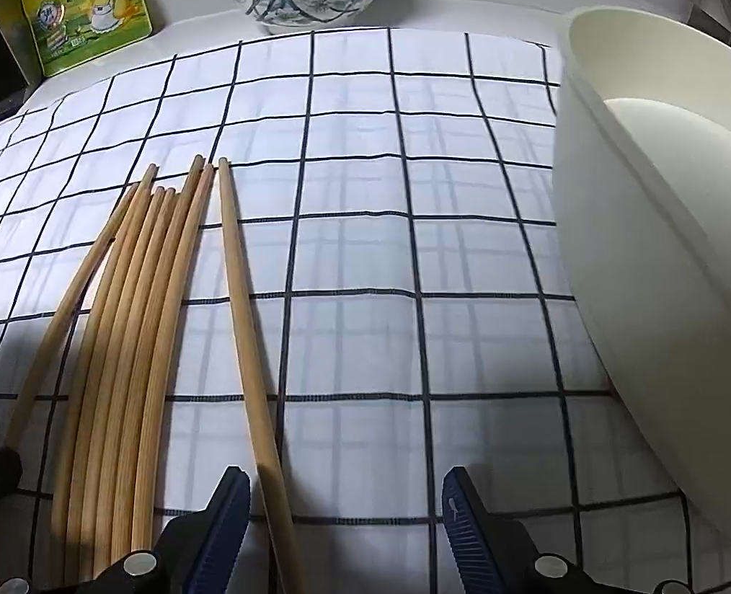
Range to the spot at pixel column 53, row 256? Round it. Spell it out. Eighteen centimetres.
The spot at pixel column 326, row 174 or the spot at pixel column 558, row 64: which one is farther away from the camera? The spot at pixel column 558, row 64.
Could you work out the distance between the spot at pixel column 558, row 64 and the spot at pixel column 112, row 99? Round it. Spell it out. Twenty-nine centimetres.
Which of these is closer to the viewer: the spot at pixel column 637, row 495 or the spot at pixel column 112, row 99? The spot at pixel column 637, row 495.
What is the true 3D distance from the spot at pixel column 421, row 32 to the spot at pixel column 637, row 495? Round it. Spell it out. Twenty-seven centimetres.
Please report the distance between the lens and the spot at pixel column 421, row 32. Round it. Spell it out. Twenty-four centimetres.
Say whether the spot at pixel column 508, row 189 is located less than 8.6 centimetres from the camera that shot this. No.
